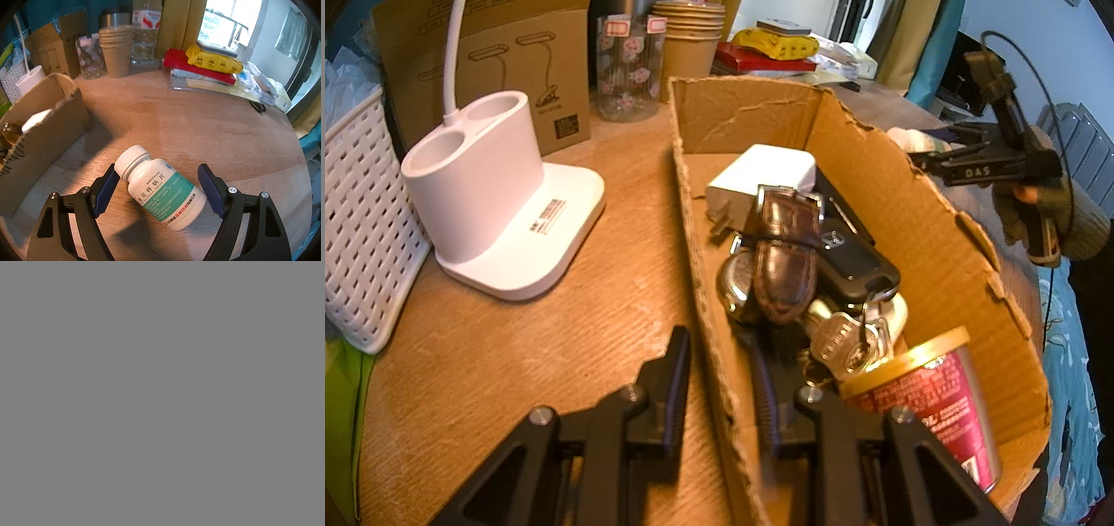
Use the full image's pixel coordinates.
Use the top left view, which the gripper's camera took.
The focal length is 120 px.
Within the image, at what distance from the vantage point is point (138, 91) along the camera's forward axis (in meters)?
0.226

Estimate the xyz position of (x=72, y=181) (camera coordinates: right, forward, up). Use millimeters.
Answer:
(-106, 117, -63)

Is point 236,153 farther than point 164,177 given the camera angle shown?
Yes

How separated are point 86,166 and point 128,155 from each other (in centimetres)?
8.0

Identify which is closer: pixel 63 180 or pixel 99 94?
pixel 63 180

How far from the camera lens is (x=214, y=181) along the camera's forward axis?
3.24 inches

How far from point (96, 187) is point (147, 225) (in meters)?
0.072

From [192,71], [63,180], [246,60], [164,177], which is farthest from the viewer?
[246,60]

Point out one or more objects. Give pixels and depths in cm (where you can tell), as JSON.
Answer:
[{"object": "wooden table", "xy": [200, 130], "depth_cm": 18.1}, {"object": "white pill bottle", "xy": [163, 189], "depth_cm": 7.8}, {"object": "box", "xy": [39, 124]}]

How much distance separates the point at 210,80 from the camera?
26.2cm

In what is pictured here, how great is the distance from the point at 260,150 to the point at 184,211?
0.193 metres

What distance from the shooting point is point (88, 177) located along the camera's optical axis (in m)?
0.125

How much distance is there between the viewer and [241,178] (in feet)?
0.451

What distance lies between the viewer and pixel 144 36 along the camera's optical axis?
8.90 inches

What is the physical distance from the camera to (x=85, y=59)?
0.653ft

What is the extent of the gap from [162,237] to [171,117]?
16.6cm

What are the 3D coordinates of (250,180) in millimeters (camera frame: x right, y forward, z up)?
(134, 134, -73)

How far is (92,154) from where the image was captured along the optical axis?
0.470 feet
